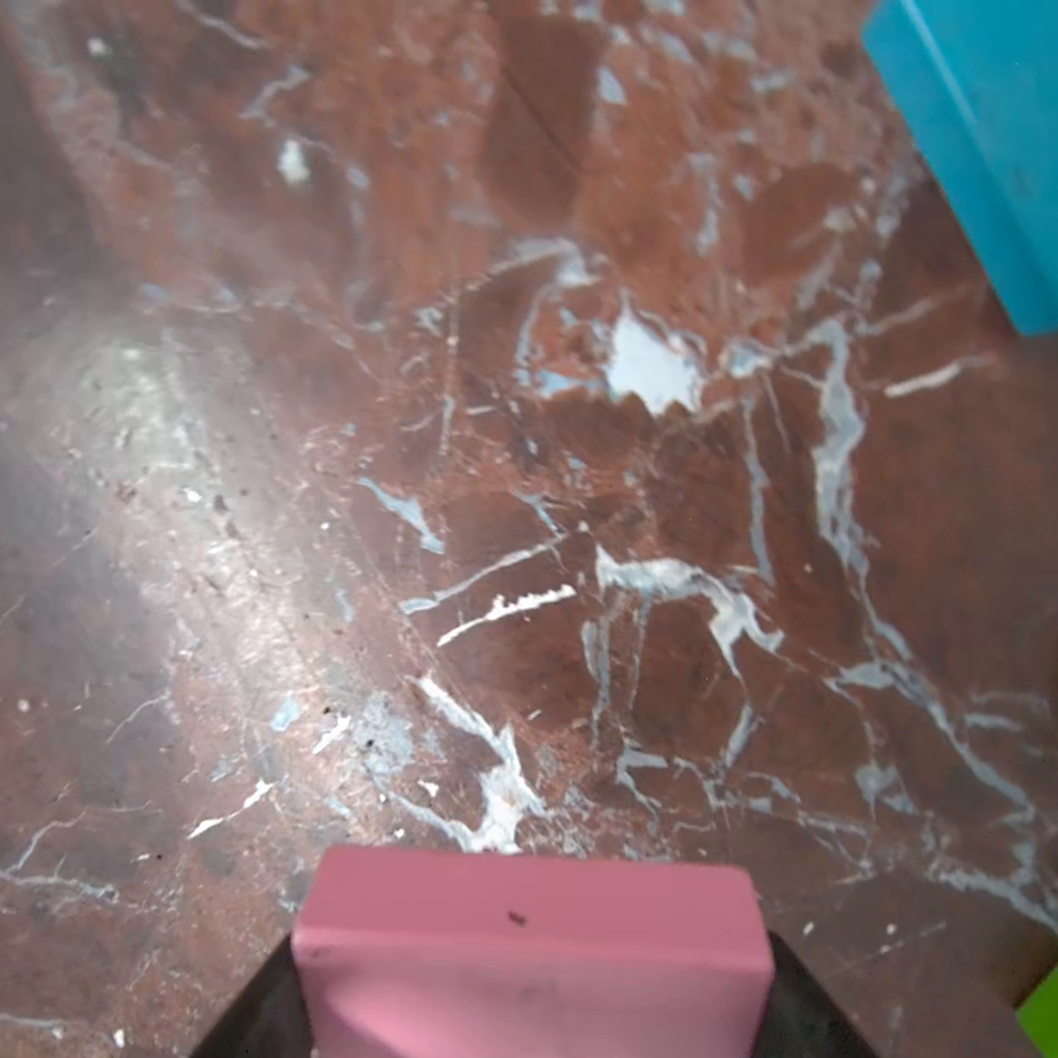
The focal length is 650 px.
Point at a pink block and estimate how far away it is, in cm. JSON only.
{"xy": [491, 971], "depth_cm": 8.1}
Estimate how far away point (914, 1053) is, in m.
0.16
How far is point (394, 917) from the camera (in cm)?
8.4
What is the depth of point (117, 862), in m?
0.16
